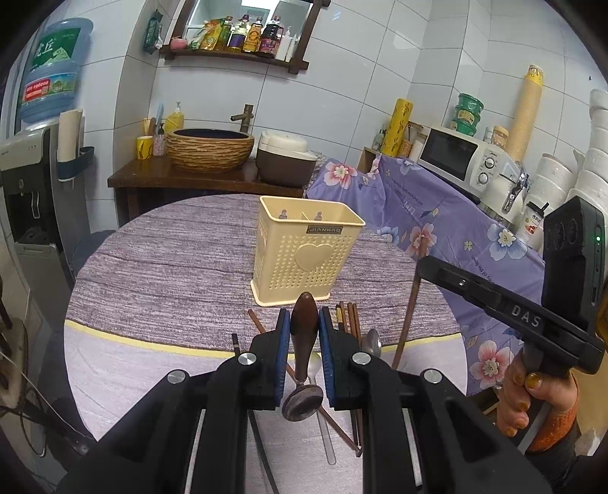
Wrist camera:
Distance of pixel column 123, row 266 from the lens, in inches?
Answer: 12.7 inches
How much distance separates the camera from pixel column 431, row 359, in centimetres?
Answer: 32.8 centimetres
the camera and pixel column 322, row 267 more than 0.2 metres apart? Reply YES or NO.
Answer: YES
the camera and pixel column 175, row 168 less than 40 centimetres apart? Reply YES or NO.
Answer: NO
